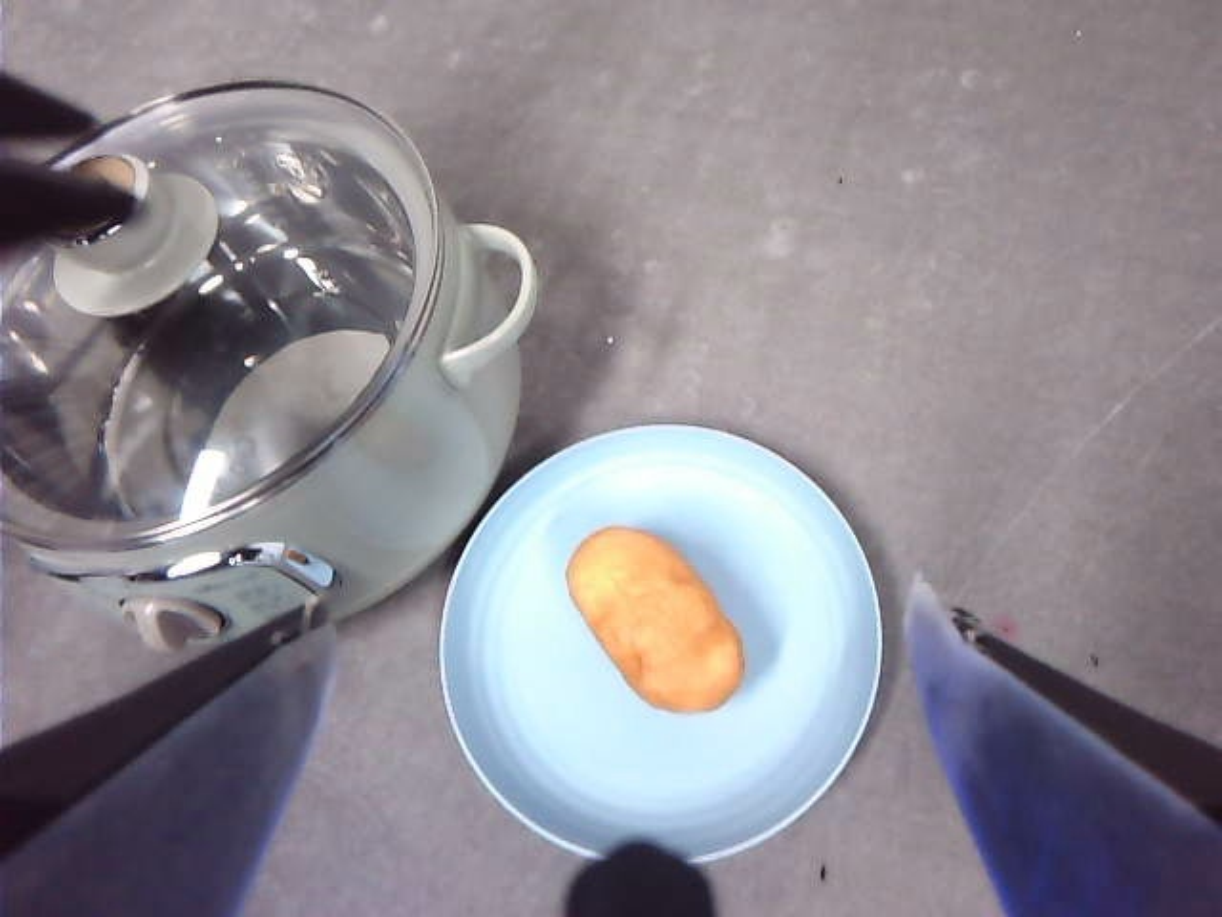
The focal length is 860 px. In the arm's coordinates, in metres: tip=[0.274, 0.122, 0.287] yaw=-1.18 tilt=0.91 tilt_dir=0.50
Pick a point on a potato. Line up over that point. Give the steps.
Potato: at (659, 621)
Where the gripper would land: (707, 835)
Offset right in the image ≈ -0.014 m
Offset up in the image ≈ 0.074 m
Image right, in the arm's axes = (cos(yaw), sin(yaw)) = (cos(-1.18), sin(-1.18)) = (0.381, -0.925)
Image up, in the arm's axes = (-sin(yaw), cos(yaw)) = (0.925, 0.381)
Move = offset right * image right + offset up * image up = -0.014 * (0.381, -0.925) + 0.074 * (0.925, 0.381) = (0.063, 0.041) m
Goal = tip + move = (0.274, 0.122) + (0.063, 0.041) = (0.337, 0.163) m
Distance to move = sqrt(0.063^2 + 0.041^2) = 0.075 m
Lined up before moving (within 0.02 m)? 0.075 >= 0.02, so no
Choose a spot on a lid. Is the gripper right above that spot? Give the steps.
Lid: at (193, 348)
Where the gripper would land: (707, 835)
Offset right in the image ≈ -0.268 m
Offset up in the image ≈ 0.241 m
Image right, in the arm's axes = (cos(yaw), sin(yaw)) = (cos(-1.18), sin(-1.18)) = (0.381, -0.925)
Image up, in the arm's axes = (-sin(yaw), cos(yaw)) = (0.925, 0.381)
Move = offset right * image right + offset up * image up = -0.268 * (0.381, -0.925) + 0.241 * (0.925, 0.381) = (0.121, 0.340) m
Goal = tip + move = (0.274, 0.122) + (0.121, 0.340) = (0.395, 0.462) m
Distance to move = sqrt(0.121^2 + 0.340^2) = 0.361 m
Lined up (within 0.02 m)? 0.361 >= 0.02, so no
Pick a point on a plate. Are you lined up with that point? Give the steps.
Plate: at (600, 768)
Where the gripper would land: (707, 835)
Offset right in the image ≈ -0.047 m
Offset up in the image ≈ 0.028 m
Image right, in the arm's axes = (cos(yaw), sin(yaw)) = (cos(-1.18), sin(-1.18)) = (0.381, -0.925)
Image up, in the arm's axes = (-sin(yaw), cos(yaw)) = (0.925, 0.381)
Move = offset right * image right + offset up * image up = -0.047 * (0.381, -0.925) + 0.028 * (0.925, 0.381) = (0.008, 0.054) m
Goal = tip + move = (0.274, 0.122) + (0.008, 0.054) = (0.282, 0.176) m
Distance to move = sqrt(0.008^2 + 0.054^2) = 0.055 m
Lined up (within 0.02 m)? 0.055 >= 0.02, so no
